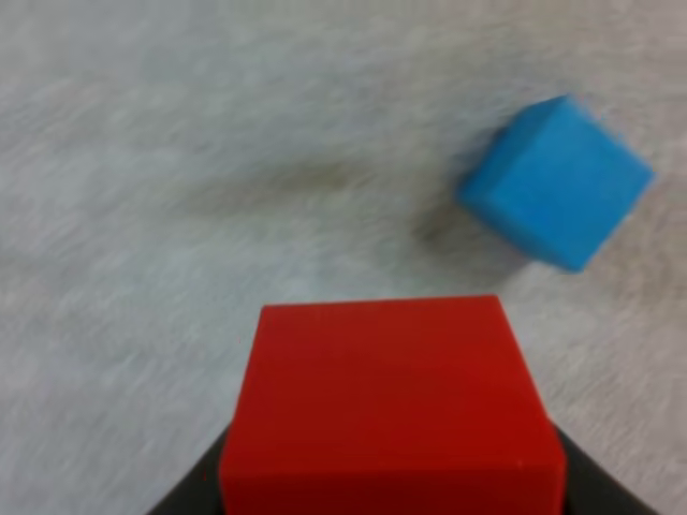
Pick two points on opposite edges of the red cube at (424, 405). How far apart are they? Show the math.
Actual size ≈ 4.2 cm
Edge pixels: (237, 405), (542, 405)
Size in pixels = 542 − 237 = 305 px
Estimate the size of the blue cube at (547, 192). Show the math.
Actual size ≈ 4.6 cm
Edge pixels: (509, 239), (601, 127)
Size in pixels = √((601 − 509)² + (239 − 127)²) = 145 px
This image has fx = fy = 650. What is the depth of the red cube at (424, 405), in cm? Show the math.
Distance = focal length × actual size / size in pixels = 650 × 4.2 / 305 = 9.0 cm
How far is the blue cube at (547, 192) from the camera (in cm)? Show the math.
Distance = focal length × actual size / size in pixels = 650 × 4.6 / 145 = 20.6 cm
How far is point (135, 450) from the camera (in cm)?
23.8
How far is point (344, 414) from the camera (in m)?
0.089
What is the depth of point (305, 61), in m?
0.218
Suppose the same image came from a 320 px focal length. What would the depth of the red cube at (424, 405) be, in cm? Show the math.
Distance = focal length × actual size / size in pixels = 320 × 4.2 / 305 = 4.4 cm
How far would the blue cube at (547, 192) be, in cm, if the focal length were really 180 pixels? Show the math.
Distance = focal length × actual size / size in pixels = 180 × 4.6 / 145 = 5.7 cm
